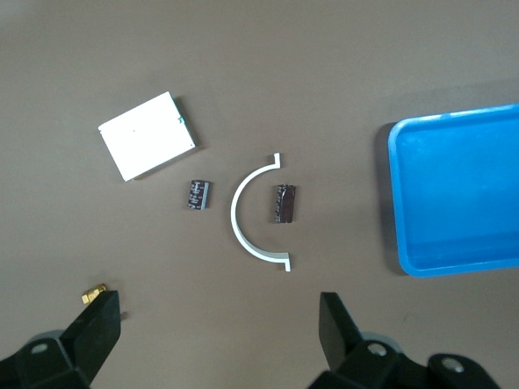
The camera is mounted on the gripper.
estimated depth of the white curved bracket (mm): 576
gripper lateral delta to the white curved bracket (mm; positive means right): +72
